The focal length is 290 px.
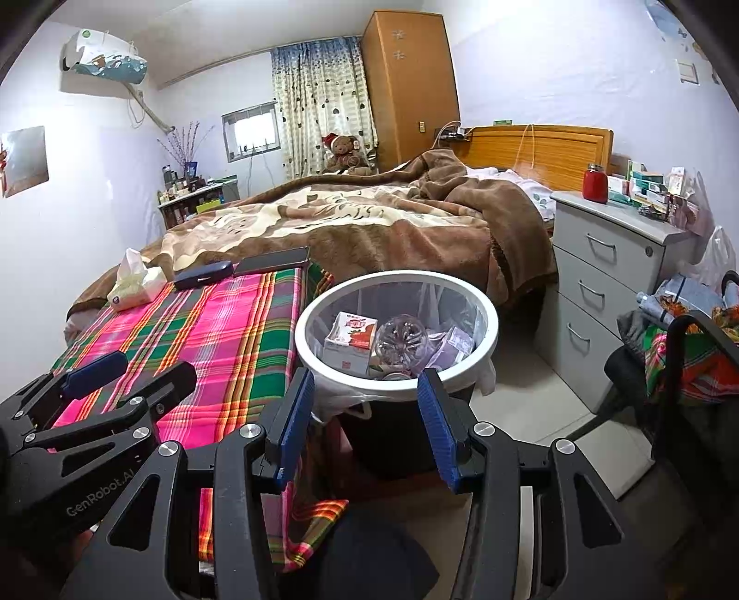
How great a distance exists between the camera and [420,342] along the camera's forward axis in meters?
0.298

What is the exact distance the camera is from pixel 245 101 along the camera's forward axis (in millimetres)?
2040

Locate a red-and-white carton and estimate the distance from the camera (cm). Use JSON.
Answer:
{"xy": [349, 341], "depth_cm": 29.9}

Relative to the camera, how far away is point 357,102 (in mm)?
2147

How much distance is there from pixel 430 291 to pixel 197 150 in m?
2.912

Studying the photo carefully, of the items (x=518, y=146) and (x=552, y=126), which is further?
(x=518, y=146)

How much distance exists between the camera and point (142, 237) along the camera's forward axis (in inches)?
69.26

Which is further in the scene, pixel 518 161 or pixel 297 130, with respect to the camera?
pixel 297 130

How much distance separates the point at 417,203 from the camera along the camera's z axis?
98.4 cm

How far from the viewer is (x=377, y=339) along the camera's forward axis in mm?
304

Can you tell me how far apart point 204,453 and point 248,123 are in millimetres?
3008

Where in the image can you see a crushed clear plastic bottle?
[400,341]

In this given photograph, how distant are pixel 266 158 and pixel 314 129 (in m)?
0.540

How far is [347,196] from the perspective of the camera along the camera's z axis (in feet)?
4.213

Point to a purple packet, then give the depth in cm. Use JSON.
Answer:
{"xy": [455, 344], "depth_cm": 30.2}

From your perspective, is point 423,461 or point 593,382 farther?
point 593,382

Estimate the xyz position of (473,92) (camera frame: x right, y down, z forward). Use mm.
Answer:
(750, -1448, 1406)

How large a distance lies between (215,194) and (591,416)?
293.8 cm

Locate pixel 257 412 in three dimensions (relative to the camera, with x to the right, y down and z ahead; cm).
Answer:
(-9.3, 9.3, 22.8)

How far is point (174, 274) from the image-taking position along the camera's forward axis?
0.700 metres
